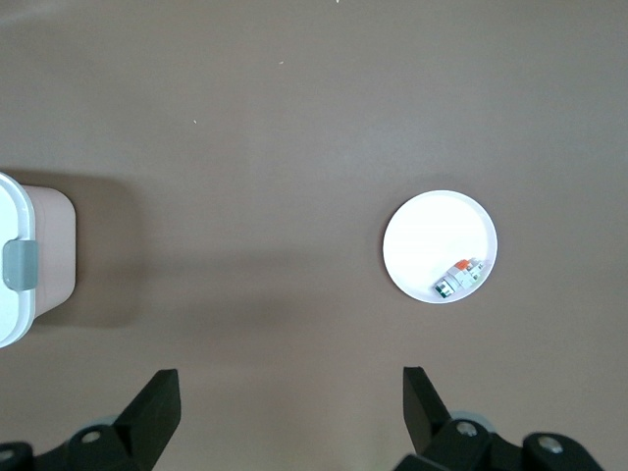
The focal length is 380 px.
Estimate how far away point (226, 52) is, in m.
0.599
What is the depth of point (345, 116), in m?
0.610
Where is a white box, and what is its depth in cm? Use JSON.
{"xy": [22, 221], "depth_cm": 47.3}
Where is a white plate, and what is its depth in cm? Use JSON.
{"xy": [422, 231], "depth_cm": 62.4}
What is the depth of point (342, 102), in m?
0.607
